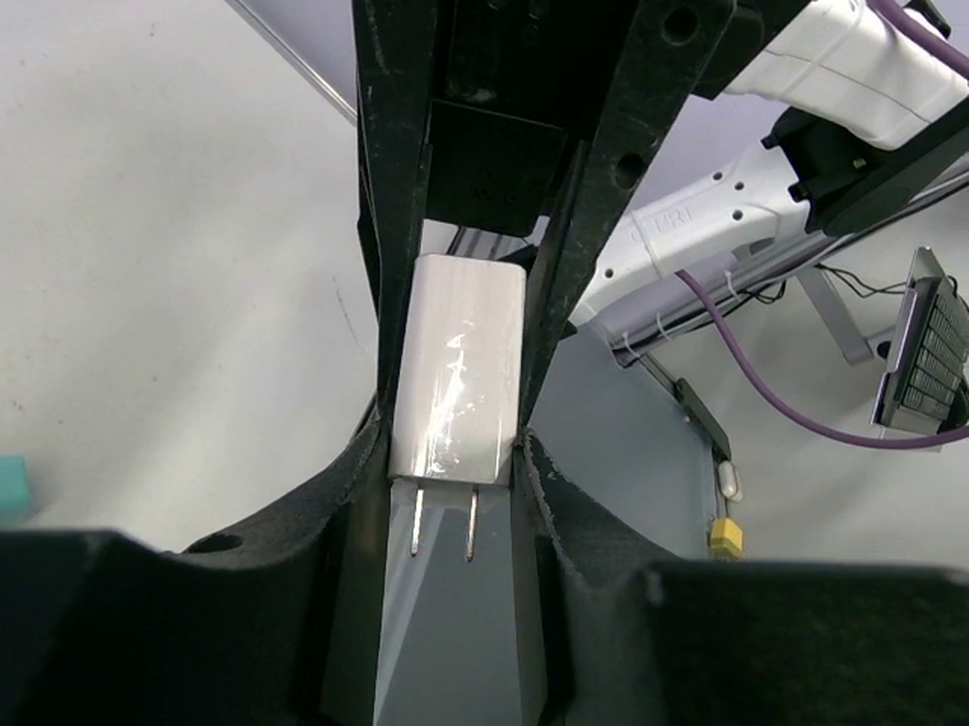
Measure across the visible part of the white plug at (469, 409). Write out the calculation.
Physical span ≈ 2.8 cm
Edges: (397, 401), (516, 415)
Span in the image = sqrt((516 - 397)^2 + (415 - 401)^2) = 120 px
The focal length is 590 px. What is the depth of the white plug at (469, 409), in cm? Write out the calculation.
Distance = focal length * physical span / span in the image = 590 * 2.8 / 120 = 13.8 cm
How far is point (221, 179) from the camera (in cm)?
49.4
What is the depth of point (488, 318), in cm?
14.6
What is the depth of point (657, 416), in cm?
87.5
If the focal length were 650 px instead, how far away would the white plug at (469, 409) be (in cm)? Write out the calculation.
Distance = focal length * physical span / span in the image = 650 * 2.8 / 120 = 15.2 cm
